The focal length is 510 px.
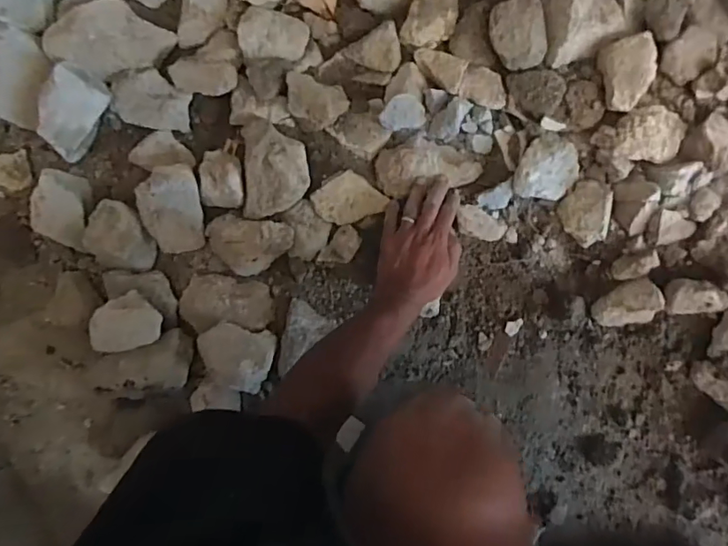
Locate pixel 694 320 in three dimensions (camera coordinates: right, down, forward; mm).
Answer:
(395, 56, 599)

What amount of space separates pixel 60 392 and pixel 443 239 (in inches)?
22.79

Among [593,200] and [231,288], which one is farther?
[231,288]

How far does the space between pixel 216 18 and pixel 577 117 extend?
49.2 centimetres

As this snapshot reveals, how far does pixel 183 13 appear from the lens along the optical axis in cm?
70.2

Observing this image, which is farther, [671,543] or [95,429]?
[95,429]

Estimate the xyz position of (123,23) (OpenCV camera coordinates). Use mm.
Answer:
(-324, -337, 703)

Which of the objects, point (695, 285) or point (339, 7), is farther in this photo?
point (339, 7)

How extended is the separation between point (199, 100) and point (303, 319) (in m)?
0.331

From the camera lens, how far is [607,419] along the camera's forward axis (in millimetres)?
632

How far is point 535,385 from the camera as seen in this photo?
64.7 cm

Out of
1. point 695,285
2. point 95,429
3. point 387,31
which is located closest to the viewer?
point 695,285

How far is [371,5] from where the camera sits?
0.635 m

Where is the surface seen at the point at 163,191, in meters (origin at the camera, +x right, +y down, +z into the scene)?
(-0.255, -0.104, 0.663)

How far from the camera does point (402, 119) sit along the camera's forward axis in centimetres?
62.8

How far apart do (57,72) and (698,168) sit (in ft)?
2.563

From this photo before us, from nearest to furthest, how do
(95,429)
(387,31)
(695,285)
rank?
(695,285) → (387,31) → (95,429)

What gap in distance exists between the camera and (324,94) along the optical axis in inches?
24.57

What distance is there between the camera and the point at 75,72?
670mm

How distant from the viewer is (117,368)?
650 mm

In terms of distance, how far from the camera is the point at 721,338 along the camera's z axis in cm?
57.6

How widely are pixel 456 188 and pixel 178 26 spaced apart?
1.443 ft

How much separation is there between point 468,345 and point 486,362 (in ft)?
0.103
